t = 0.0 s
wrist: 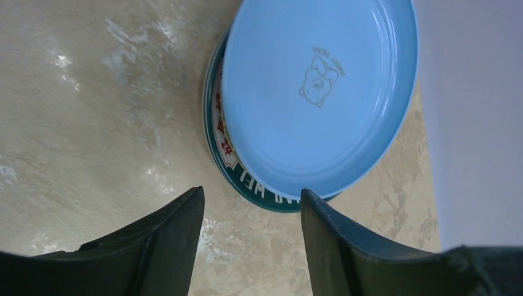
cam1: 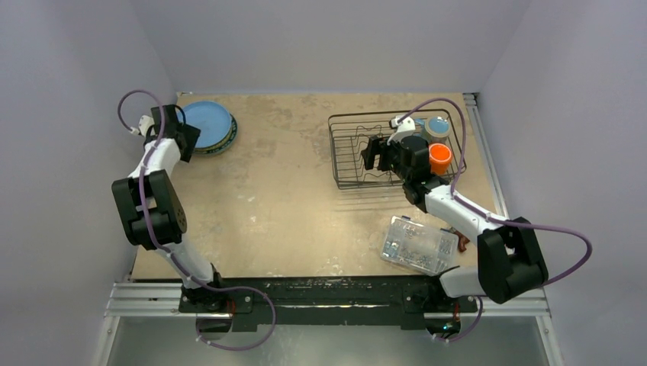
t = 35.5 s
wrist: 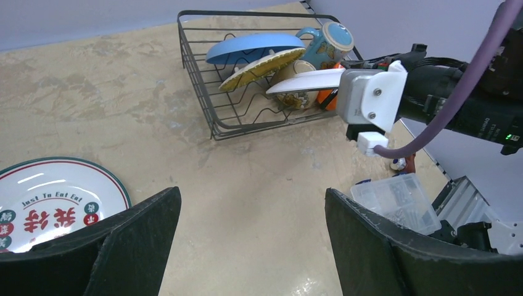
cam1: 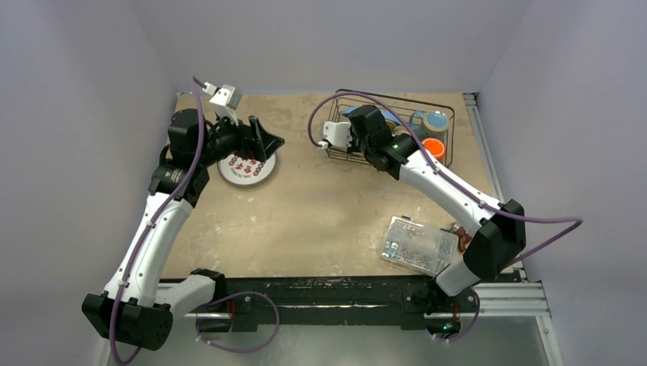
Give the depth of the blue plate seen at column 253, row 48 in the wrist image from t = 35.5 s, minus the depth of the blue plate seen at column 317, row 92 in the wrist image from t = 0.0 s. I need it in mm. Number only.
205
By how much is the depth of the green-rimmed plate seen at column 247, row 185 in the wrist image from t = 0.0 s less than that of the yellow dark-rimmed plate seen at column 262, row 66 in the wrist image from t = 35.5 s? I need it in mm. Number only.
233
